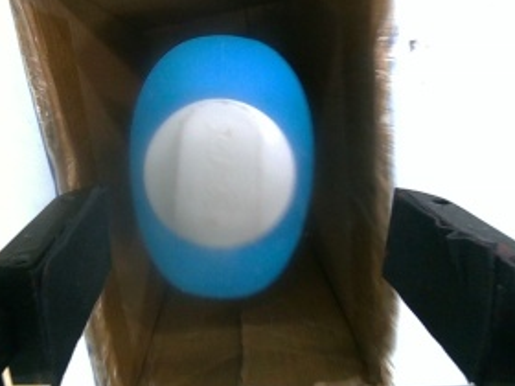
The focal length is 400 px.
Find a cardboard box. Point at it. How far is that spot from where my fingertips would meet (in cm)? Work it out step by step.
Where the fingertips would meet: pixel (240, 210), depth ≈ 11.4 cm
Cardboard box: pixel (308, 2), depth ≈ 18.0 cm
Ahead = object depth - fingertip depth = 18.0 - 11.4 = 6.6 cm
Right of the fingertips ≈ 3.6 cm
Down from the fingertips ≈ -9.0 cm
Distance = √(ahead² + right² + down²) = √(6.6² + 3.6² + (-9.0)²) = 11.7 cm
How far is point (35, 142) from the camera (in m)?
0.293
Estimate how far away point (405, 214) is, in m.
0.087
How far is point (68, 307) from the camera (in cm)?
7.5
